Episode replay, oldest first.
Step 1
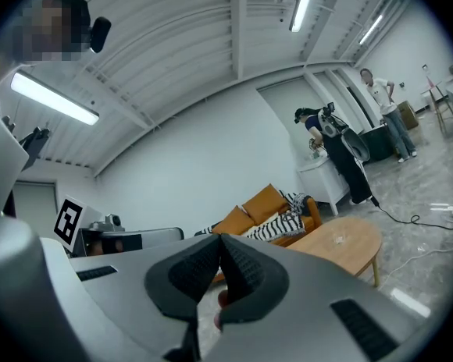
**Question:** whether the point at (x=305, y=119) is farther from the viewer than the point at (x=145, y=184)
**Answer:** No.

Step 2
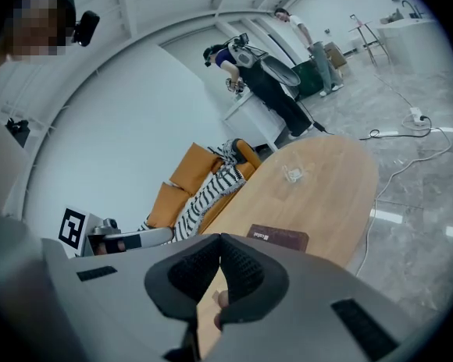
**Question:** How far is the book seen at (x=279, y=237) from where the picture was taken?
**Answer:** 0.26 meters.

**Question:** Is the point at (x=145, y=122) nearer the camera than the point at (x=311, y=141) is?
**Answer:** No.

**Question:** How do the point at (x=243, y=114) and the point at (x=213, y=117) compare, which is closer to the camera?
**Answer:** The point at (x=243, y=114).

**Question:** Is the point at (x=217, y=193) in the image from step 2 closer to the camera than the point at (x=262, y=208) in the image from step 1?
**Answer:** Yes.

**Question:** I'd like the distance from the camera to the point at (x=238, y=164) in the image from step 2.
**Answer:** 1.09 meters.

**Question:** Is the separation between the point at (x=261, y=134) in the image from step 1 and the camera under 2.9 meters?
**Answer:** Yes.

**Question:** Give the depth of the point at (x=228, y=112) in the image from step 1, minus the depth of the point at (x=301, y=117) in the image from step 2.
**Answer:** 0.78 meters.

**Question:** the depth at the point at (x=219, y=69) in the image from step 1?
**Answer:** 1.64 meters.

